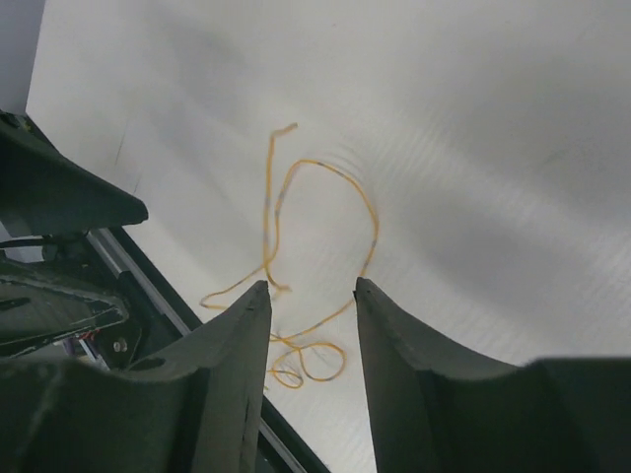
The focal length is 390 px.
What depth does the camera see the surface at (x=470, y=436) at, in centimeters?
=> 4.8
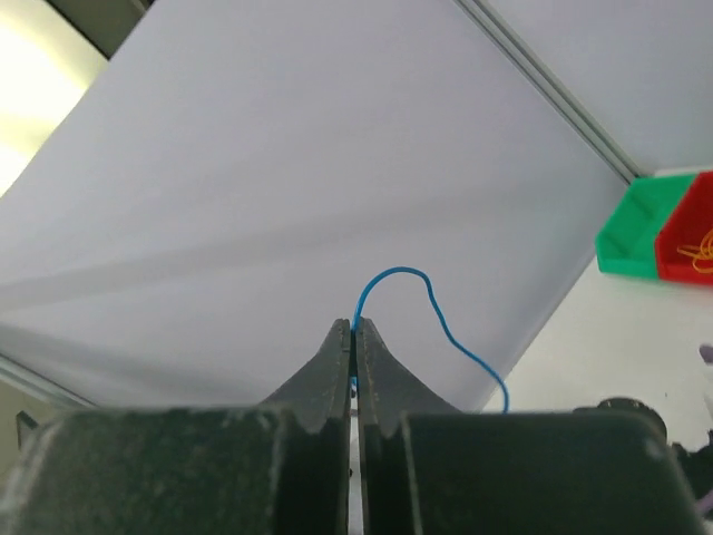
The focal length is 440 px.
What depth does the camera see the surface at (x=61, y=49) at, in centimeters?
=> 264.5
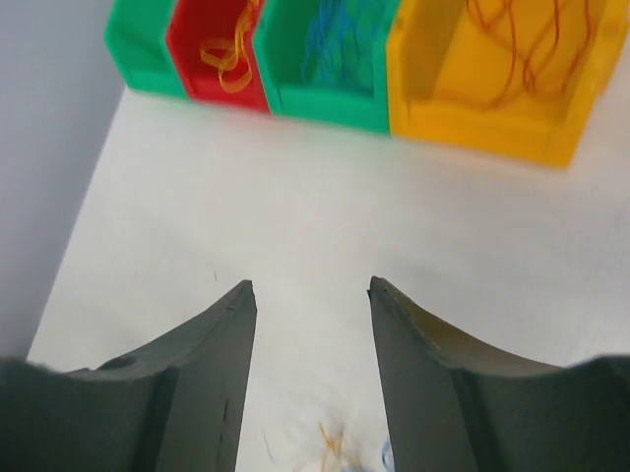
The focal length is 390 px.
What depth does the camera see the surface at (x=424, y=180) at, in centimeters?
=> 30.3
